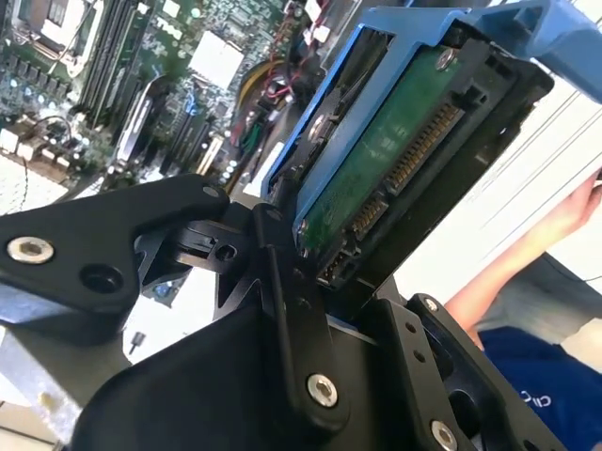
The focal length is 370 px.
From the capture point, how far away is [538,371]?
0.777 meters

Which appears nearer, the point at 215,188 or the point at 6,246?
the point at 6,246

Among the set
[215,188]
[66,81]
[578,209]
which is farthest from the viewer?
[578,209]

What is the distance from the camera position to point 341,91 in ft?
0.466

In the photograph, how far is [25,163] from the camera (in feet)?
1.382

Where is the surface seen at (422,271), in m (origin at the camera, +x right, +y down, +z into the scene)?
(0.179, 0.063, 0.548)

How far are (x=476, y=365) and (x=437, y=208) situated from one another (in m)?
0.044

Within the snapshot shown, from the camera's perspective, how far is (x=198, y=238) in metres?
0.101

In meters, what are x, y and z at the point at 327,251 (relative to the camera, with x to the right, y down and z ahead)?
(0.007, 0.006, 0.103)

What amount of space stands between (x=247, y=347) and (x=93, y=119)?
435mm

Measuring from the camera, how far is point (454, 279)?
1.817ft

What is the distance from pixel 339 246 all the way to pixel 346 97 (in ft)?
0.200

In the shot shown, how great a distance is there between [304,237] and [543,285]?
3.235ft

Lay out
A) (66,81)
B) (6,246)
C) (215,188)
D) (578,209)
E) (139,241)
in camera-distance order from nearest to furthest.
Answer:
(6,246) < (139,241) < (215,188) < (66,81) < (578,209)

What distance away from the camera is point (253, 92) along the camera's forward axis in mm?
341

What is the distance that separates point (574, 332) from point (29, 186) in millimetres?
1206

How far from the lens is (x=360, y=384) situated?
0.080m

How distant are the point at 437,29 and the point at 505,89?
2.4 cm

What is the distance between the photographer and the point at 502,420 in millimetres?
85

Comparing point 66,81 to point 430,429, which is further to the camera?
point 66,81

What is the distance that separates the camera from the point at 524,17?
7.5 centimetres

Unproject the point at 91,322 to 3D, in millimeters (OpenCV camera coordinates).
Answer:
(-34, 15, 60)
